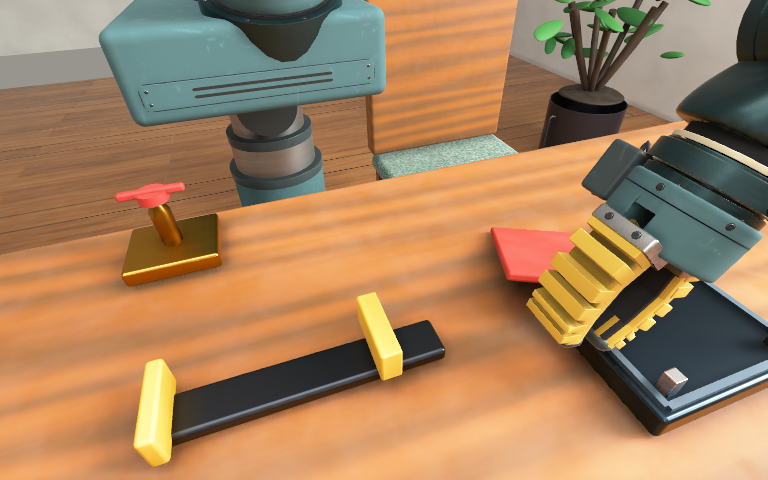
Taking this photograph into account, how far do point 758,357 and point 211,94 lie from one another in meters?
0.547

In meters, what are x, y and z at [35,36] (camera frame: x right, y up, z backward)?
(-3.752, 2.191, -4.238)

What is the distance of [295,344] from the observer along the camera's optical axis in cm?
32.7

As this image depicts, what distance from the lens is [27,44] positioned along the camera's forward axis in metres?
4.254

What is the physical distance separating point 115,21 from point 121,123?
2.759 metres

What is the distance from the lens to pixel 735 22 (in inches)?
80.48

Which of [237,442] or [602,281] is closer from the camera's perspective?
[602,281]

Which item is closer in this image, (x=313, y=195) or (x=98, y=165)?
(x=313, y=195)

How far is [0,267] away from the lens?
0.411m

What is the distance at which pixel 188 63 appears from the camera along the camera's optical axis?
41.7 cm

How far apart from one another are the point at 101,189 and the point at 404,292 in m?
2.190

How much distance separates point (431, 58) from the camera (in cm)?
109.8

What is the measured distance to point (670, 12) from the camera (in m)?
2.334

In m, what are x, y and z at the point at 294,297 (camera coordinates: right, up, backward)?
(-0.084, -0.054, -0.368)

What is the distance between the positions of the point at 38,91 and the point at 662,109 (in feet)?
15.450

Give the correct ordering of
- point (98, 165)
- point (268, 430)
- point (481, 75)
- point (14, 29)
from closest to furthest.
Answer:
point (268, 430), point (481, 75), point (98, 165), point (14, 29)

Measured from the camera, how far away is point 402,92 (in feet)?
3.703

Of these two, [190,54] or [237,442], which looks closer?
[237,442]

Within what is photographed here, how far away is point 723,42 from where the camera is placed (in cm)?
211.4

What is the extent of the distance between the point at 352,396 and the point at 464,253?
191 millimetres

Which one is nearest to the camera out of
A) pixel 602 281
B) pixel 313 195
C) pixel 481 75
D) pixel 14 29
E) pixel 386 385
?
pixel 602 281

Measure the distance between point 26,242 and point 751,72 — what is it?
88.07 inches

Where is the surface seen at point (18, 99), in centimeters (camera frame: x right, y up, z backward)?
(-288.6, 110.9, -310.8)
